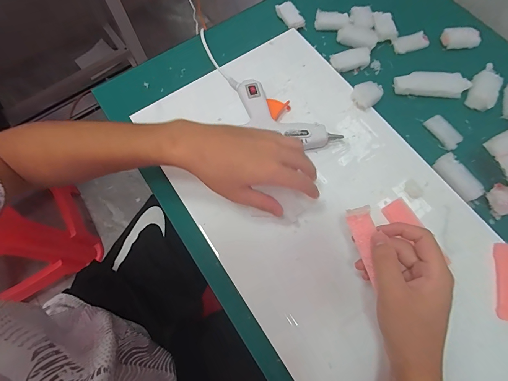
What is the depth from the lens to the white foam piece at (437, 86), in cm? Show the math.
Edges: (393, 82), (471, 85)
Real span parallel to the image plane ≈ 11.7 cm
Apparent span = √((471 - 393)² + (85 - 82)²) = 78 px
Focal length ≈ 290 px
Distance from the camera = focal length · real span / apparent span = 290 · 11.7 / 78 = 43.5 cm
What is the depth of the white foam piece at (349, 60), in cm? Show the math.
Edges: (329, 61), (370, 53)
Real span parallel to the image plane ≈ 6.5 cm
Apparent span = √((370 - 329)² + (61 - 53)²) = 42 px
Distance from the camera = focal length · real span / apparent span = 290 · 6.5 / 42 = 44.9 cm
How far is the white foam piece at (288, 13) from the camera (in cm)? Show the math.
Edges: (283, 2), (302, 27)
Real span parallel to the image plane ≈ 5.2 cm
Apparent span = √((302 - 283)² + (27 - 2)²) = 31 px
Distance from the camera = focal length · real span / apparent span = 290 · 5.2 / 31 = 48.6 cm
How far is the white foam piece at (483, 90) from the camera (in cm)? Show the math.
Edges: (491, 63), (476, 110)
Real span parallel to the image plane ≈ 7.2 cm
Apparent span = √((491 - 476)² + (110 - 63)²) = 49 px
Distance from the camera = focal length · real span / apparent span = 290 · 7.2 / 49 = 42.6 cm
